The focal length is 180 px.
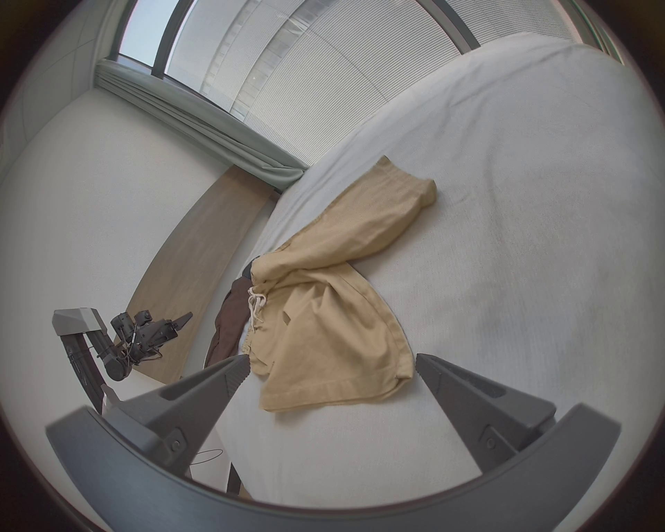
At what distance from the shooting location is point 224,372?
0.065 m

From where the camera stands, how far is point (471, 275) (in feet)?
0.415

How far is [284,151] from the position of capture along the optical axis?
3.618 ft

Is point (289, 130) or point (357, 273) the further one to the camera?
point (289, 130)

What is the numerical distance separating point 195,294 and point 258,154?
3.265 ft

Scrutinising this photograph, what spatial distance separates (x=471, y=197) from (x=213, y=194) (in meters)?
1.354

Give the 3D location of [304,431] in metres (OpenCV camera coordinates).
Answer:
(-0.032, 0.196, 0.166)

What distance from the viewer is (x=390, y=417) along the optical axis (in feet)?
0.384

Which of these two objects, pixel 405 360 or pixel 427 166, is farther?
pixel 427 166

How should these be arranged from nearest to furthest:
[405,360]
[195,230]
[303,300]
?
[405,360], [303,300], [195,230]

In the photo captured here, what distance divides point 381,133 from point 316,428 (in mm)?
705

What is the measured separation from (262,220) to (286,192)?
0.963 feet

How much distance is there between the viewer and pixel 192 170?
0.995 meters

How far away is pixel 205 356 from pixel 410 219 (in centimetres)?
109.0

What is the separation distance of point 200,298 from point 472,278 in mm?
1094

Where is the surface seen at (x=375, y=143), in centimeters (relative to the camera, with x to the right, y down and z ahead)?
(12.9, -36.4, 46.2)

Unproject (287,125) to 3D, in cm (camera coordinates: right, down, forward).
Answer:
(-30.5, -97.1, 101.8)

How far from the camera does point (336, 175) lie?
22.35 inches

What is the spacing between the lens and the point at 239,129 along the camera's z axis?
0.936 m

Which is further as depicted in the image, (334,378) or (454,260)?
(334,378)

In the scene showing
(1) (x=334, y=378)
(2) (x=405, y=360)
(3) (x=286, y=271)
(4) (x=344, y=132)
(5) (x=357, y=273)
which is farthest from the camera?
(4) (x=344, y=132)

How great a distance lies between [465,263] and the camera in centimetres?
13.5

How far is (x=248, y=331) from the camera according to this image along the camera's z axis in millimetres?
406
